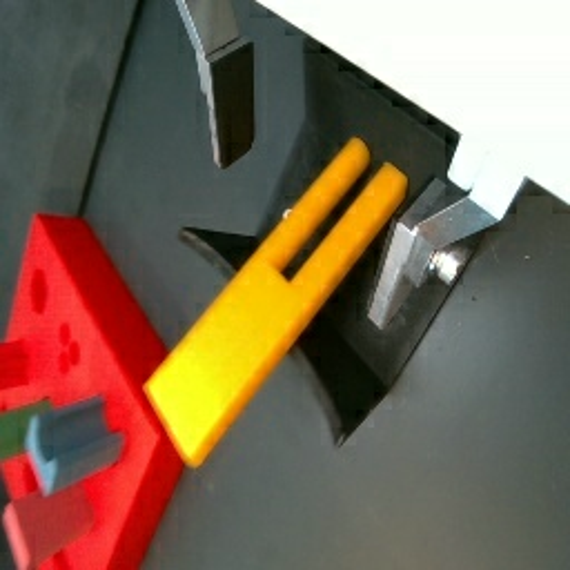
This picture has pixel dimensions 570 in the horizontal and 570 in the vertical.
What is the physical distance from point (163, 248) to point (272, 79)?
0.146 metres

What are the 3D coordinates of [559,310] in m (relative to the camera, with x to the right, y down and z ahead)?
(0.134, 0.008, 0.164)

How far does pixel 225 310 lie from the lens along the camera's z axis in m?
0.171

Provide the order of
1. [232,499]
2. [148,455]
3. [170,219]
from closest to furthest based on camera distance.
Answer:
1. [148,455]
2. [232,499]
3. [170,219]

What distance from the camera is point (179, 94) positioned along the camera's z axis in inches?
11.79

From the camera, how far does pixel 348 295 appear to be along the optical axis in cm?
21.3

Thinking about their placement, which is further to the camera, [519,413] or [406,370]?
[406,370]

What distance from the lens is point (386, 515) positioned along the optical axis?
21.0 centimetres

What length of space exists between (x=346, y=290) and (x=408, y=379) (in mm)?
53

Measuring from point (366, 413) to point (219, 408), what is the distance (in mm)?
70

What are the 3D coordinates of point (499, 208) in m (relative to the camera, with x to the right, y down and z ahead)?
(0.059, -0.016, 0.091)

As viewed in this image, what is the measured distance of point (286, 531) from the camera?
24.9 centimetres

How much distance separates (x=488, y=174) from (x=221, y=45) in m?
0.113

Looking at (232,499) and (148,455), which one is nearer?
(148,455)

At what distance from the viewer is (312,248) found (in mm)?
226

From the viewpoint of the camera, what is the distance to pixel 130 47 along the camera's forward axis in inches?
13.16

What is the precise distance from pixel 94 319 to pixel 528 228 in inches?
12.00

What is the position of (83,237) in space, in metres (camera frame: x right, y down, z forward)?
(-0.203, -0.039, 0.361)

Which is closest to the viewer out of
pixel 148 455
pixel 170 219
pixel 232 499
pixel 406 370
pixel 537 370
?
pixel 537 370

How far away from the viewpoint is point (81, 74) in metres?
0.330

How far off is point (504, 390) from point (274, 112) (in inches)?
7.54

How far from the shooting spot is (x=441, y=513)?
193 mm

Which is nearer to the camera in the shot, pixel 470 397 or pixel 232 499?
pixel 470 397
